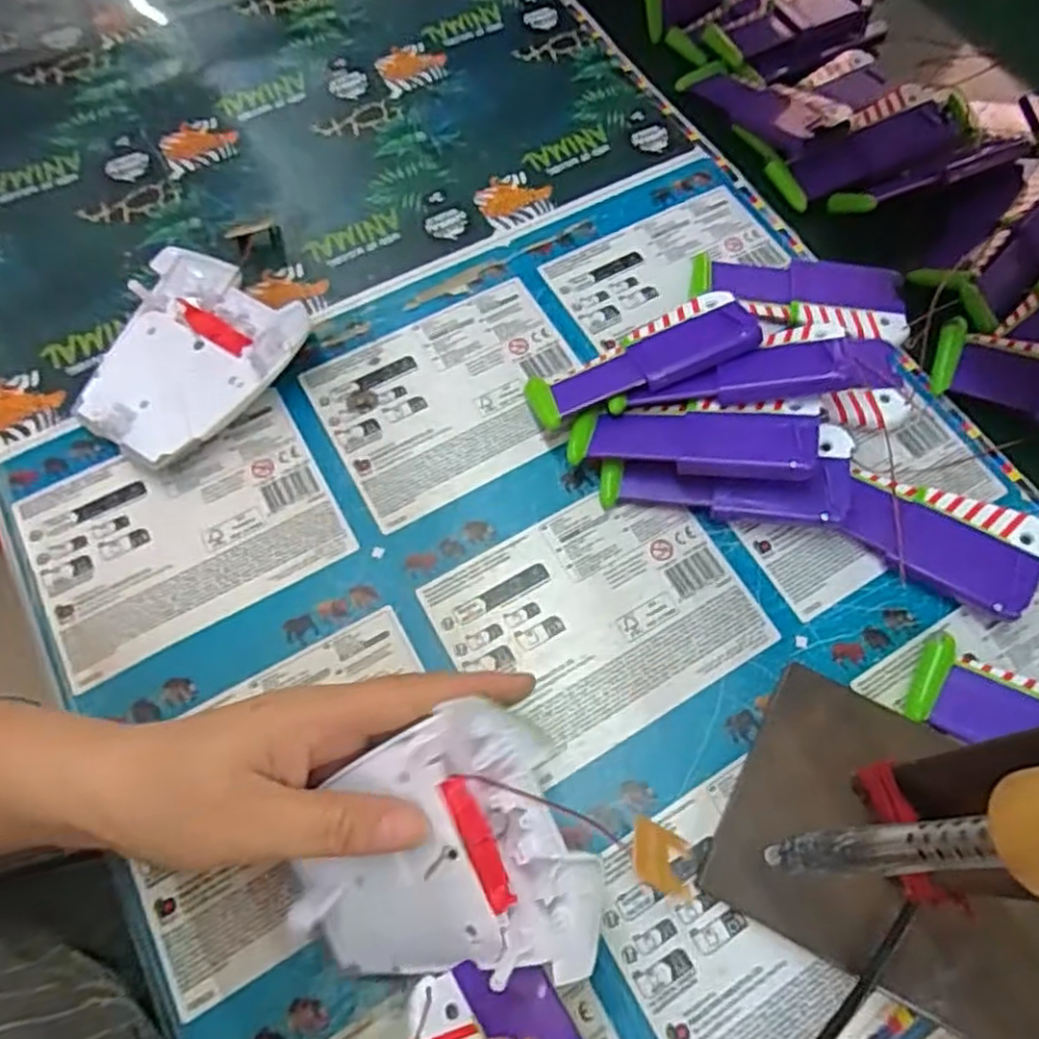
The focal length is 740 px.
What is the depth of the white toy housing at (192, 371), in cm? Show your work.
Edge pixels: (238, 268), (133, 456)
Actual span ≈ 11.2 cm
Span in pixels = sqrt((238 - 133)^2 + (456 - 268)^2) = 215 px
Distance = focal length * actual span / span in pixels = 740 * 11.2 / 215 = 38.5 cm
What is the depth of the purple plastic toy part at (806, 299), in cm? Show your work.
Edge pixels: (705, 266), (905, 309)
Actual span ≈ 11.7 cm
Span in pixels = sqrt((905 - 705)^2 + (309 - 266)^2) = 205 px
Distance = focal length * actual span / span in pixels = 740 * 11.7 / 205 = 42.2 cm
